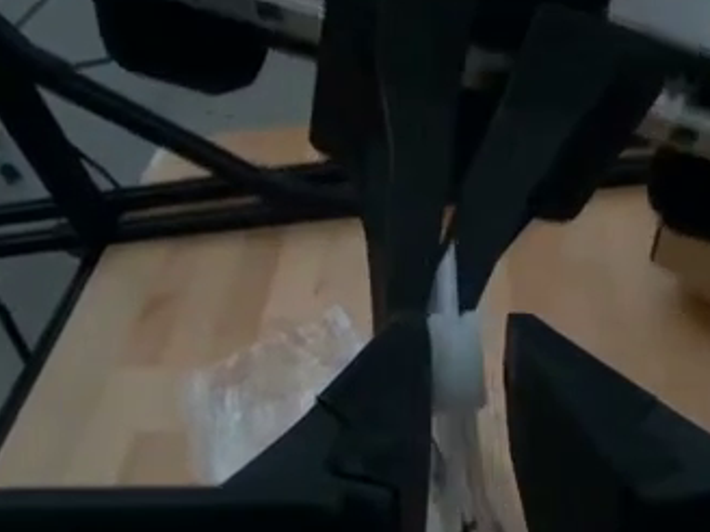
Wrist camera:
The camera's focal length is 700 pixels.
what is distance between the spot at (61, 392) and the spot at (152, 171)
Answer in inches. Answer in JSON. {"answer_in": 11.6}
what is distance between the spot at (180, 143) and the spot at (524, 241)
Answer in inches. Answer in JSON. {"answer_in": 12.8}
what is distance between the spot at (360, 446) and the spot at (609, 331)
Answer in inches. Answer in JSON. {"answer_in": 19.5}
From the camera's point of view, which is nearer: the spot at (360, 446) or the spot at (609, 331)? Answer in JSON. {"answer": "spot at (360, 446)"}
